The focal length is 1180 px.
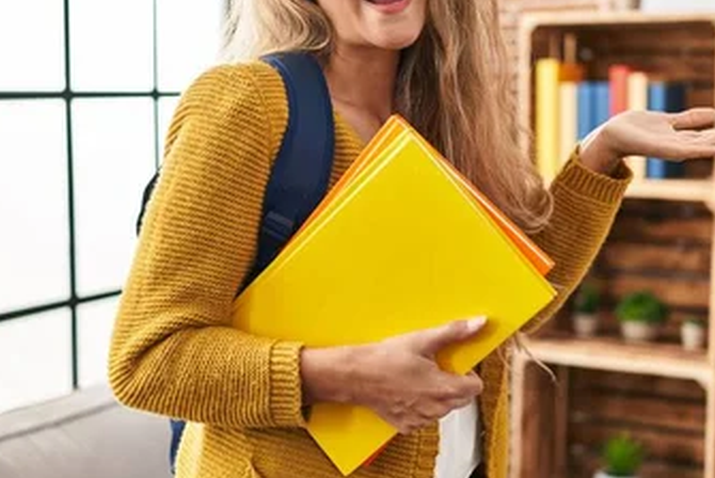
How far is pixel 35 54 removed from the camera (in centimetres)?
305

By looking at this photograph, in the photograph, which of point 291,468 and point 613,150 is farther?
point 613,150

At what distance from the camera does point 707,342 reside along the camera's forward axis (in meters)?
3.54

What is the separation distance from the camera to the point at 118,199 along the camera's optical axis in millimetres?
3361

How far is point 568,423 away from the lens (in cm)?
396

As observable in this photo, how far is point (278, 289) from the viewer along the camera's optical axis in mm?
1219

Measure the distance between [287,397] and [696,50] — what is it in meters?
2.76

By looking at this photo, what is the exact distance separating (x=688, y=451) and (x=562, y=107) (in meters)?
1.19

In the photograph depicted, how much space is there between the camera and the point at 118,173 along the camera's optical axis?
3356 millimetres

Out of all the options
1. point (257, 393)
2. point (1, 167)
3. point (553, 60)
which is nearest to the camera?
point (257, 393)

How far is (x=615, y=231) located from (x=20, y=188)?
1.86 meters

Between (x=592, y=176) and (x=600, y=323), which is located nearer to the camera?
(x=592, y=176)

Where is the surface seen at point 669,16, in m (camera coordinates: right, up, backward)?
(0.88, 0.63, -3.28)

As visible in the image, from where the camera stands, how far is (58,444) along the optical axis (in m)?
2.38

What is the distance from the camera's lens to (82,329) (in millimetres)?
3263

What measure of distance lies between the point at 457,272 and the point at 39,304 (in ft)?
7.00

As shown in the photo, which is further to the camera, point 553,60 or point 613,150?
point 553,60

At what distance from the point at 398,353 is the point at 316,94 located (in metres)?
0.31

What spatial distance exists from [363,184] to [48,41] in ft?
6.98

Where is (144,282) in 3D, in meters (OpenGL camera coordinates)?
(-0.21, -0.04, -1.18)

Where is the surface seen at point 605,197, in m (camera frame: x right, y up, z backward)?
(0.32, 0.05, -1.53)

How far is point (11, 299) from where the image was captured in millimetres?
3037

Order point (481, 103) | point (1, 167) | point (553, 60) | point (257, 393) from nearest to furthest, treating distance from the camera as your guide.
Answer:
1. point (257, 393)
2. point (481, 103)
3. point (1, 167)
4. point (553, 60)
